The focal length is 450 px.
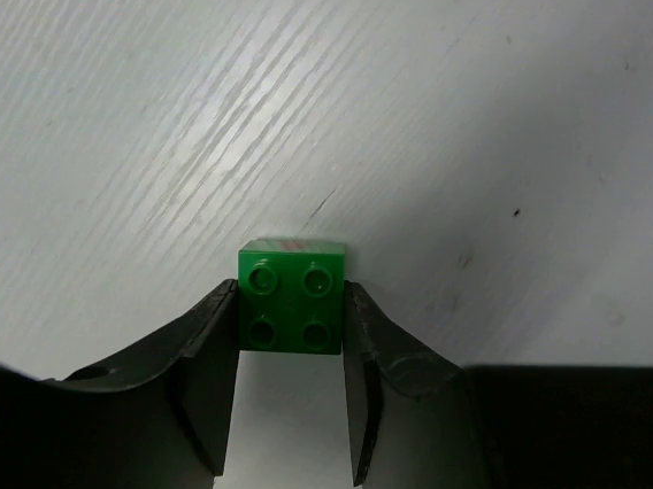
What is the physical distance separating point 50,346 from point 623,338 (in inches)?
8.10

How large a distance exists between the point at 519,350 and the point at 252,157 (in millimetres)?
114

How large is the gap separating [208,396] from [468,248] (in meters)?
0.097

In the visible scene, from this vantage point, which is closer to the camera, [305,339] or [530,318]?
[305,339]

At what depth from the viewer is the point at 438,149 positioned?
14.8 centimetres

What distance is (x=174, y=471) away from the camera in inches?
2.98

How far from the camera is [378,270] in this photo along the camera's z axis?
0.156 m

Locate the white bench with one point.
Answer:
[432, 98]

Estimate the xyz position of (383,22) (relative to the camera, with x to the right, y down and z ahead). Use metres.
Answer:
(0.018, -0.070, 0.142)

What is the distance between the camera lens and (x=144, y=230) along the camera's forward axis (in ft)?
0.511

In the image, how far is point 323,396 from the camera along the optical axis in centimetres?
16.5

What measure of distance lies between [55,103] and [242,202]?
0.072m

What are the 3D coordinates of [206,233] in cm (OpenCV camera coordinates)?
(-4.2, -0.4, 15.5)

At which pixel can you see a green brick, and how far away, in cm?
(296, 290), 13.1 cm

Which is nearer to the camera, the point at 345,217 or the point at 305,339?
the point at 305,339

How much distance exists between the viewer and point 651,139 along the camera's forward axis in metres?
0.146

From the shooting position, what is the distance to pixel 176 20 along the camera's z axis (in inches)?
5.64

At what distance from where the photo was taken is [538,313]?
0.157 meters
